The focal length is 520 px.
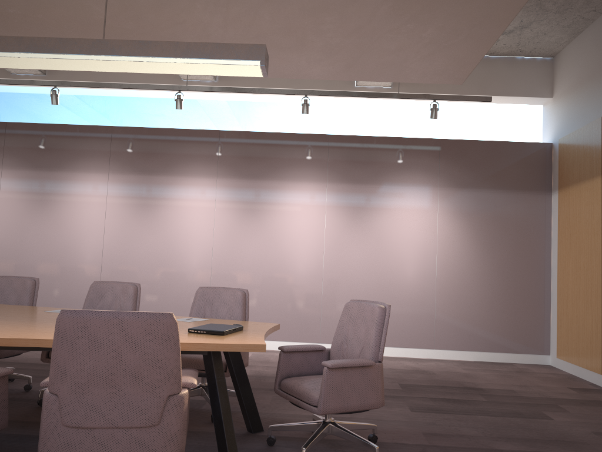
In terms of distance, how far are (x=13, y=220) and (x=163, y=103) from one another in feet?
8.93

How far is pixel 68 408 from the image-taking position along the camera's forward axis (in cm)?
211

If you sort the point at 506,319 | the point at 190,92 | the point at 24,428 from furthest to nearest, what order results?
the point at 190,92 → the point at 506,319 → the point at 24,428

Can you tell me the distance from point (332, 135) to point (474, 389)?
3.82m

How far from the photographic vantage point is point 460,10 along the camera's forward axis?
151 inches

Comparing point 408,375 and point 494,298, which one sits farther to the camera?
point 494,298

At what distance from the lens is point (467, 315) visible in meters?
7.11

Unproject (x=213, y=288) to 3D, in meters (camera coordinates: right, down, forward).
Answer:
(-0.75, 0.54, 4.49)

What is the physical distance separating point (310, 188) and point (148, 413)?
538cm

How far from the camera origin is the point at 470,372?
624cm

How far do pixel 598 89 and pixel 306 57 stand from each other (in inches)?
144

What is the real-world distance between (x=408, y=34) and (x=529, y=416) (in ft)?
10.9

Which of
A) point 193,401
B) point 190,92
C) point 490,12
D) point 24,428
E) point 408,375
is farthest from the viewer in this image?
point 190,92

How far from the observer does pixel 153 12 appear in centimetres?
409

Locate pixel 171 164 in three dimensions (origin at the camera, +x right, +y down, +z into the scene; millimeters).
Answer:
(-1843, -873, 7413)

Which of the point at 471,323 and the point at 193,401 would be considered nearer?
the point at 193,401

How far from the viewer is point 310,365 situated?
360cm

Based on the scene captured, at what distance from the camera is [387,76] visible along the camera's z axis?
521 cm

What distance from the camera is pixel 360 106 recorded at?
7.72 meters

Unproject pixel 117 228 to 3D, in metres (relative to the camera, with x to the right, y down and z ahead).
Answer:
(-2.60, 0.03, 7.37)

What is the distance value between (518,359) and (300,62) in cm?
494

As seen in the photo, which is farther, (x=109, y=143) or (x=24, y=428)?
(x=109, y=143)

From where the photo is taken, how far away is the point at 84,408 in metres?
2.11
